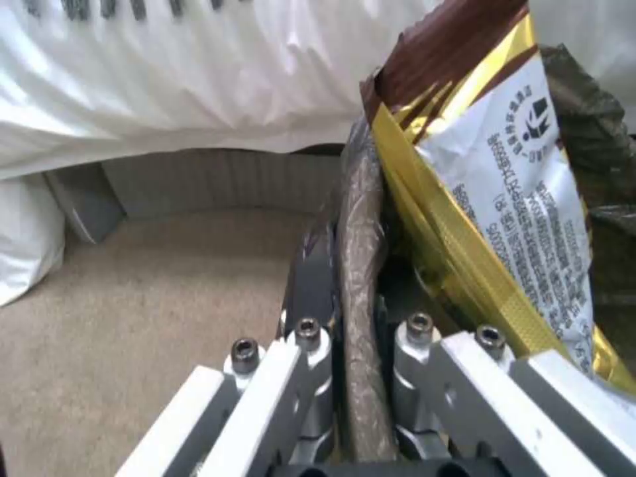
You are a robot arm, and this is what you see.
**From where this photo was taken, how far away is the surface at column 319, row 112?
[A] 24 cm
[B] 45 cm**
[B]

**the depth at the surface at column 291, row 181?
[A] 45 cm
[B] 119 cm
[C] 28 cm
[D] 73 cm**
[D]

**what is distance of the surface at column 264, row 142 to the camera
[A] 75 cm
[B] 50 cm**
[B]

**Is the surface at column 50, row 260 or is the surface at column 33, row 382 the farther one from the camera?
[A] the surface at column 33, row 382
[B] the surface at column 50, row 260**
[B]

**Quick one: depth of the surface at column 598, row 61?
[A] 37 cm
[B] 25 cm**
[A]

